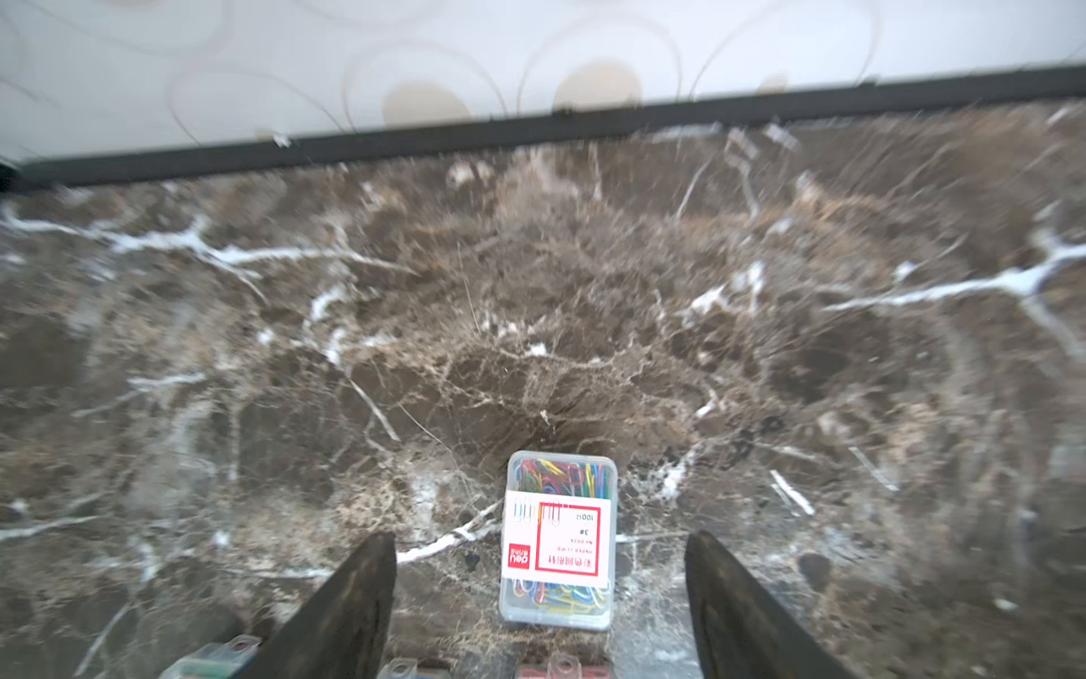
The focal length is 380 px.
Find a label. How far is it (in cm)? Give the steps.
Position in the image: (556, 531)
Edge pixels: (503, 534), (611, 544)
Apparent size = √((611 − 503)² + (544 − 534)²) = 108 px
Real size ≈ 4.9 cm
Distance from the camera = focal length × real size ÷ apparent size = 380 × 4.9 ÷ 108 = 17.2 cm
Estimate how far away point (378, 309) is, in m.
0.218
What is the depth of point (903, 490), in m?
0.189
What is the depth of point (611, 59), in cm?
22.1
